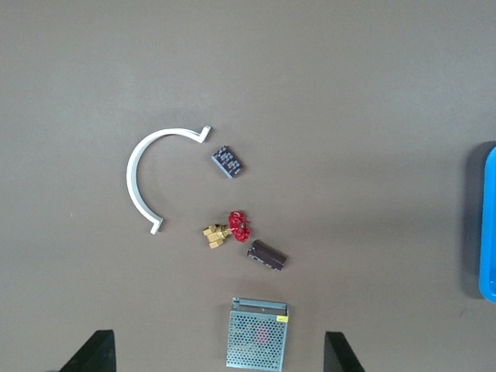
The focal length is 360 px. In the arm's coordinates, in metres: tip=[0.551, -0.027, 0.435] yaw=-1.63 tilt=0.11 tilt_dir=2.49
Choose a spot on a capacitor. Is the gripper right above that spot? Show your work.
Capacitor: pixel (266, 256)
Where the gripper would land: (252, 206)
Offset right in the image ~ 0.024 m
Offset up in the image ~ -0.081 m
Image right, in the arm's axes = (cos(yaw), sin(yaw)) = (cos(-1.63), sin(-1.63)) = (-0.059, -0.998)
Image up, in the arm's axes = (-sin(yaw), cos(yaw)) = (0.998, -0.059)
Move = offset right * image right + offset up * image up = 0.024 * (-0.059, -0.998) + (-0.081) * (0.998, -0.059) = (-0.082, -0.019) m
Goal = tip + move = (0.551, -0.027) + (-0.082, -0.019) = (0.469, -0.046) m
Length of the move = sqrt((-0.082)**2 + (-0.019)**2) = 0.084 m
Lined up (within 0.02 m)? 0.084 >= 0.02, so no
